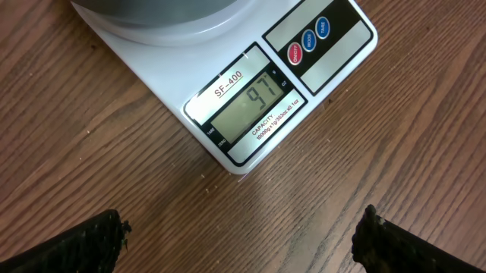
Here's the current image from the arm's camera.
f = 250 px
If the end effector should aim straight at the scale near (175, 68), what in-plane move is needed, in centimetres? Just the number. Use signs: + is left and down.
(+4.5, -4.2)

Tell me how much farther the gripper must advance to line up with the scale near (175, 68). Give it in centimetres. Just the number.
9.4

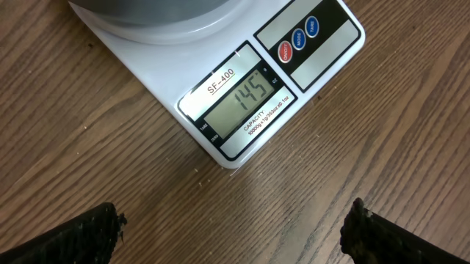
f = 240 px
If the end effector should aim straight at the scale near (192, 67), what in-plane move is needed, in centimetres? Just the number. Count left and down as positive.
(+3.0, -4.1)

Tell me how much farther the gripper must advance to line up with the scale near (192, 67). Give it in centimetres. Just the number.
9.5

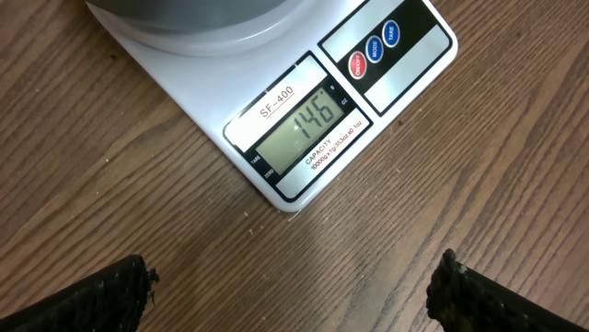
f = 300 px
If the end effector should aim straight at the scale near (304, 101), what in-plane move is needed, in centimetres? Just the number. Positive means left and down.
(-0.5, -3.1)

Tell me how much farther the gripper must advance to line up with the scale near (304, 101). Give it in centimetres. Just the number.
9.5

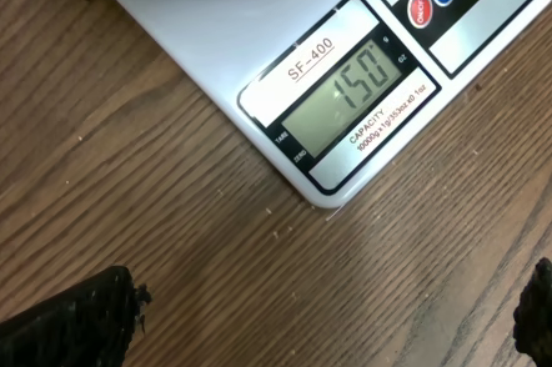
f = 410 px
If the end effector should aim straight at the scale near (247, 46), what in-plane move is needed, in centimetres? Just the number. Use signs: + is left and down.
(+3.5, -3.7)

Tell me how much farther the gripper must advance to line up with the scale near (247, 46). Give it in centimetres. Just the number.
9.2

